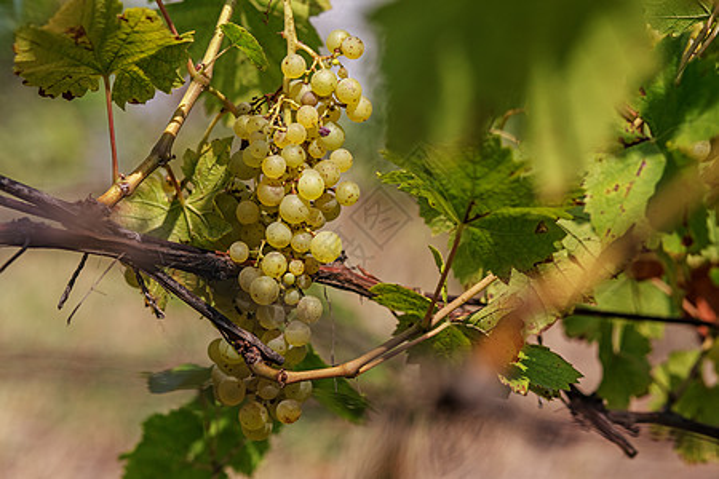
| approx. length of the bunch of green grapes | 19.5 centimetres |
